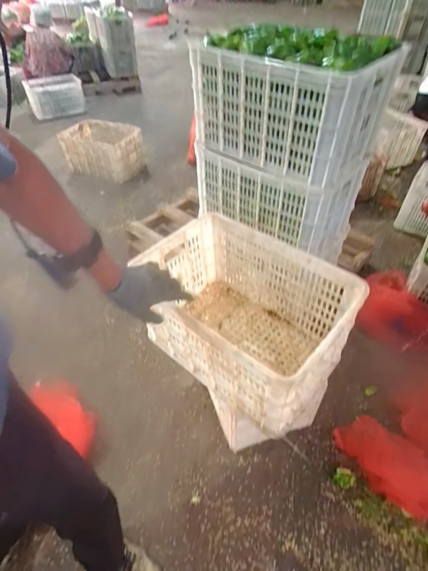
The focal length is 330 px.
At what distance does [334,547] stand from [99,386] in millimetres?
910

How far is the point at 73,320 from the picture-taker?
4.920ft

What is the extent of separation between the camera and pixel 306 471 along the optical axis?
1046 millimetres

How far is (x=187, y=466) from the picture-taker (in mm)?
1060

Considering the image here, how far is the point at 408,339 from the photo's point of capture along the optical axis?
4.134 feet

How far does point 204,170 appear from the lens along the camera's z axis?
3.653ft

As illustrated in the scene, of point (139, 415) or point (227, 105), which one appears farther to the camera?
point (139, 415)

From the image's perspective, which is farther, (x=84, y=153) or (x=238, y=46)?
(x=84, y=153)

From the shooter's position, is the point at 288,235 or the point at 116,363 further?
the point at 116,363

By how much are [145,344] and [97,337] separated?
0.732 feet

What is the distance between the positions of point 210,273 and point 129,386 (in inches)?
21.87

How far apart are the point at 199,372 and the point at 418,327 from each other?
990 millimetres

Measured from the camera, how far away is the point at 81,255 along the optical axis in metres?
0.52

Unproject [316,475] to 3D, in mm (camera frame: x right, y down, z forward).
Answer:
(320, 594, 1038)

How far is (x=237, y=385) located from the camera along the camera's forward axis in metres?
0.77

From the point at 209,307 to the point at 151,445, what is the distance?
1.657ft

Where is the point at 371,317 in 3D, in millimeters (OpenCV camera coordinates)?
(631, 127, 1329)

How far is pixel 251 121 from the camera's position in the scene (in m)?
0.92

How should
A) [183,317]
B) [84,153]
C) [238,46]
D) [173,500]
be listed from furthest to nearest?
[84,153] → [173,500] → [238,46] → [183,317]

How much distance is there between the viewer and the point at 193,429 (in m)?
1.14

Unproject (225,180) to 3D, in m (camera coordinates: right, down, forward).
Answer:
(0.039, -0.342, 1.085)

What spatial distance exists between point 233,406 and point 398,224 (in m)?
1.60

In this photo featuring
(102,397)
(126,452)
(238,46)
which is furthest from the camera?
(102,397)
